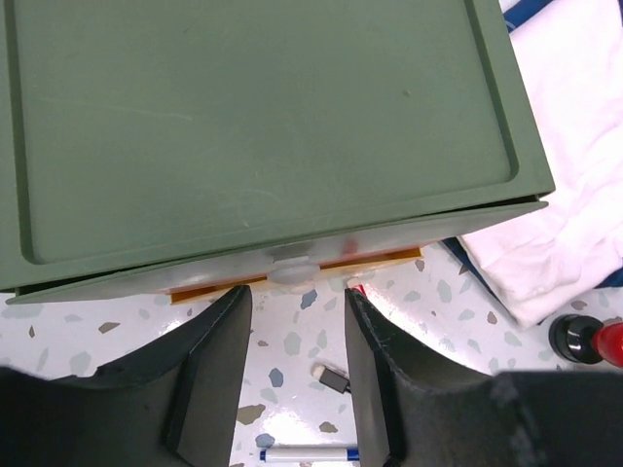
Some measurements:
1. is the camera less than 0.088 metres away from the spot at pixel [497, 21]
No.
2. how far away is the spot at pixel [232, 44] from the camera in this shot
0.133 metres.
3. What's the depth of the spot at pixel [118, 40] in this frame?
0.132 metres.
